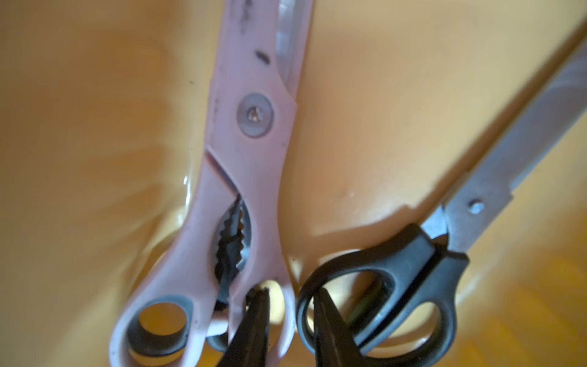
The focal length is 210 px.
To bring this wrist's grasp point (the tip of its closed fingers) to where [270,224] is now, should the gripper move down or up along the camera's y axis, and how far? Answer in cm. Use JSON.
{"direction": "up", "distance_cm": 3.5}

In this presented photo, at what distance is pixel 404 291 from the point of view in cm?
8.9

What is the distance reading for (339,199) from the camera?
8.4 centimetres

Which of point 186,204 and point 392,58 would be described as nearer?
point 392,58

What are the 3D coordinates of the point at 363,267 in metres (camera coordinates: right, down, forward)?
(0.030, 0.034, 0.086)

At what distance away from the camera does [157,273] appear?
0.072 meters

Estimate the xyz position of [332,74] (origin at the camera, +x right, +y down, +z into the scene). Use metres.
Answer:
(0.014, -0.034, 0.068)

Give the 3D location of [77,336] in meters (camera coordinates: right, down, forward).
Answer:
(-0.075, 0.051, 0.072)

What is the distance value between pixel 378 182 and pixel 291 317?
6.6 centimetres

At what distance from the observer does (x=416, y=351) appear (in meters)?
0.102

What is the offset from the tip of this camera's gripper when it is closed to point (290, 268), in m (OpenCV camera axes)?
(-0.001, -0.011, 0.005)

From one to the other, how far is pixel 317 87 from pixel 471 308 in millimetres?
114

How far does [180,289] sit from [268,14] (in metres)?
0.089

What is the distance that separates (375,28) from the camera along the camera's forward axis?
0.062 meters

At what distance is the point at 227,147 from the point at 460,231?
9.1 cm

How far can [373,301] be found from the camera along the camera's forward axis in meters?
0.095

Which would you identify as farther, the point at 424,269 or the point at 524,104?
the point at 424,269

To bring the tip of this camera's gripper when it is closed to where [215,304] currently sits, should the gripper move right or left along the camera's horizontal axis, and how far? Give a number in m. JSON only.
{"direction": "left", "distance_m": 0.030}

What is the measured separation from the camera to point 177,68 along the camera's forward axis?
6.8cm

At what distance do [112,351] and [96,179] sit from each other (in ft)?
0.194

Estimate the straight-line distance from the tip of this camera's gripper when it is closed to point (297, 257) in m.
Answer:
0.018

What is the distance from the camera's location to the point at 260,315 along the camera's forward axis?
3.01 inches

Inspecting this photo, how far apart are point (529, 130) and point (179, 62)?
114 mm

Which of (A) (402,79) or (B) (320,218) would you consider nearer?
(A) (402,79)

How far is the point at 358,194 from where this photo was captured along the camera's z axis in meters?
0.082
